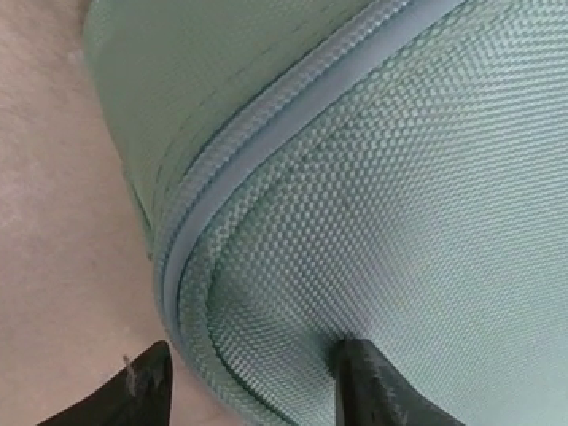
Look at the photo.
Prompt: How far is point (326, 154) from where the picture was taken (centimeters)? Digits only.
Response: 11

Prompt: Point (441, 18) closer than point (258, 7)?
Response: yes

Prompt: From the camera's point of view, which is nearer: point (567, 412) or point (175, 196)?
Response: point (175, 196)

Prompt: Given 9.6 cm, is point (540, 140) nearer the camera than that?
Response: no

Prompt: In this image, is point (228, 94) over 30 cm away from the camera?
Response: no

Prompt: Distance between point (258, 7) and point (228, 94) please
Measure in centimeters. Digits only.
Response: 2

